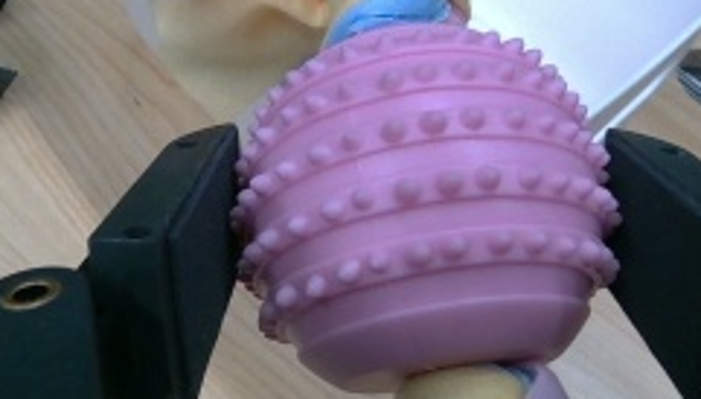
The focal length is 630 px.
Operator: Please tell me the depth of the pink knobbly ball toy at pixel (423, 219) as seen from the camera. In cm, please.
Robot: approx. 7.1 centimetres
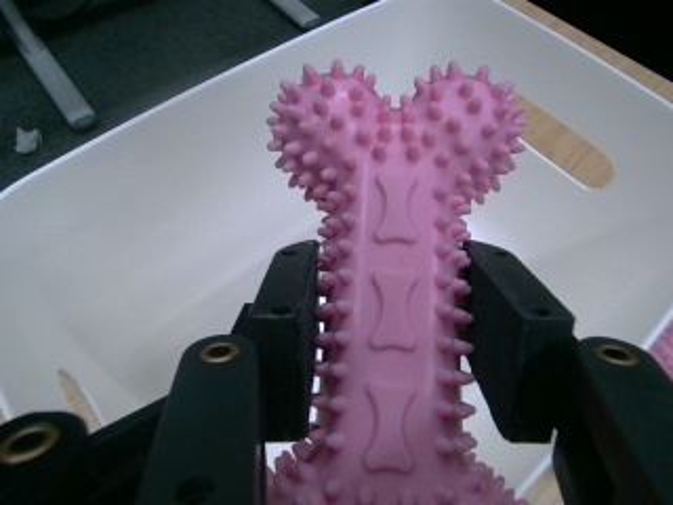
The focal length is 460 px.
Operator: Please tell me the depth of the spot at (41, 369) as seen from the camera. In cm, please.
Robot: approx. 15.7 centimetres
